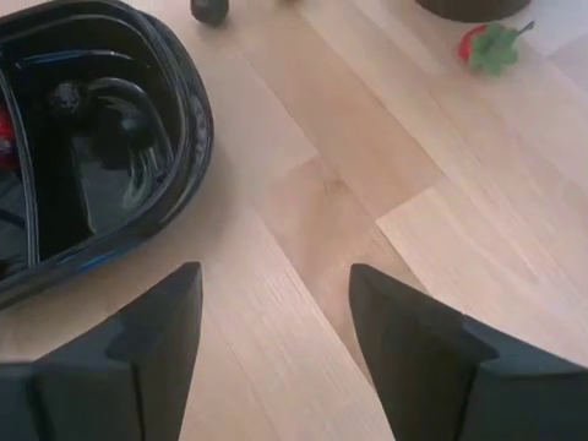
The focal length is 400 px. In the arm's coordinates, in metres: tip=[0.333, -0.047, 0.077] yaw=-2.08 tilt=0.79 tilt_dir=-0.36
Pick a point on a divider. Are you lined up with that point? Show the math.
Divider: pixel (26, 184)
Spot straight below the gripper: (295, 336)
Offset right in the image ≈ -0.124 m
Offset up in the image ≈ 0.067 m
Image right, in the arm's axes = (cos(yaw), sin(yaw)) = (cos(-2.08), sin(-2.08)) = (-0.487, -0.873)
Image up, in the arm's axes = (-sin(yaw), cos(yaw)) = (0.873, -0.487)
Move = offset right × image right + offset up × image up = -0.124 × (-0.487, -0.873) + 0.067 × (0.873, -0.487) = (0.119, 0.076) m
Goal = tip + move = (0.333, -0.047) + (0.119, 0.076) = (0.452, 0.029) m
Distance to move = √(0.119² + 0.076²) = 0.141 m
Lined up (within 0.02 m)? 0.141 ≥ 0.02, so no
